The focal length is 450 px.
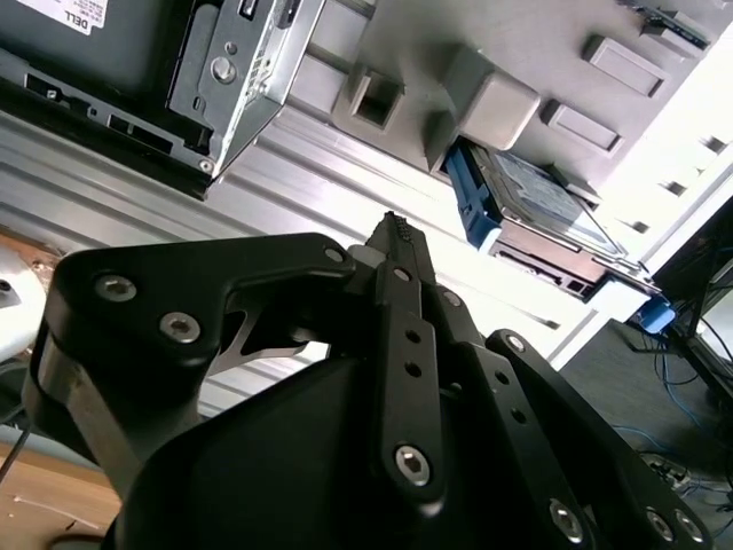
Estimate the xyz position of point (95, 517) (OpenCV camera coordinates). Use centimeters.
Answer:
(-51.6, 46.9, 85.7)

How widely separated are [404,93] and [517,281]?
0.208 metres

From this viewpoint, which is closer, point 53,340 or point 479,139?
point 53,340

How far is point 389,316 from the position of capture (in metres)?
0.095

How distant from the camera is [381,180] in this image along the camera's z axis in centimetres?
37.1

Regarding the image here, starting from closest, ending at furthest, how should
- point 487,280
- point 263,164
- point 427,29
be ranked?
1. point 427,29
2. point 263,164
3. point 487,280

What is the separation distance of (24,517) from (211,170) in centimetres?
103.0

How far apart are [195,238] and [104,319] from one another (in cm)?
37.4

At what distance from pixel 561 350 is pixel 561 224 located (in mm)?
255

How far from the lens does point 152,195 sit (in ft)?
1.267

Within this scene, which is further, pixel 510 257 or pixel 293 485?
pixel 510 257

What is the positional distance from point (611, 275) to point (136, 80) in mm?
239

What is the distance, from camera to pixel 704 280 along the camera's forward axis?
113.7 centimetres

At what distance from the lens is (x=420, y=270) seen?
129 millimetres

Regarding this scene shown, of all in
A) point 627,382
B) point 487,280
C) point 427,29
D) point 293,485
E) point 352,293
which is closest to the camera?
point 293,485

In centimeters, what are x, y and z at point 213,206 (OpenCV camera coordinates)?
(-13.0, -5.6, 38.9)

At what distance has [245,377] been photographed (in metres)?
0.491

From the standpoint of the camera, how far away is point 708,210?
1.215 feet

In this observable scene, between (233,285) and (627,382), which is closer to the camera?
(233,285)

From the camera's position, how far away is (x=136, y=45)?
0.591ft

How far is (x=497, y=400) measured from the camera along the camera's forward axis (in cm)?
8.5

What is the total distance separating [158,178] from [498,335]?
0.521ft

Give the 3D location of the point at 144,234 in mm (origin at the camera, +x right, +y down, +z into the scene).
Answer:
(-199, -34, 407)
